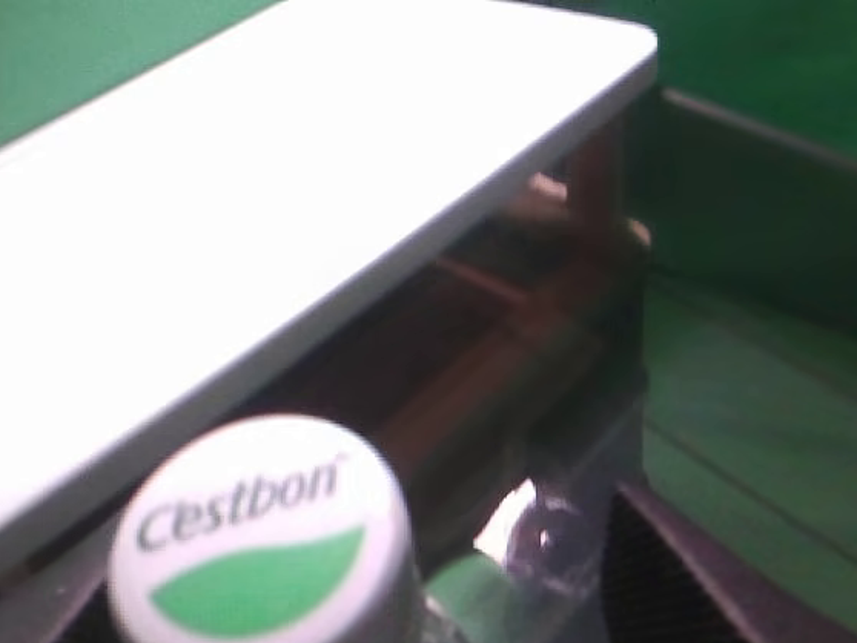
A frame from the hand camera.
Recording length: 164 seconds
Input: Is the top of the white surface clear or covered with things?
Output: The part of the white surface in view is clear, with nothing resting on it.
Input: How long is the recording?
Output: 164 seconds
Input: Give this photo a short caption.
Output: White-capped item beside a white-topped unit
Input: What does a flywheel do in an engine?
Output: It stores rotational energy and helps keep the engine's speed steady.
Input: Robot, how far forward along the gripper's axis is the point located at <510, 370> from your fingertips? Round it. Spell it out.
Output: eight inches
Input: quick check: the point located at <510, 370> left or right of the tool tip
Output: right
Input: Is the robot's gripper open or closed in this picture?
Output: It isn't clear, because only dark, blurry parts show near the bottom edge.
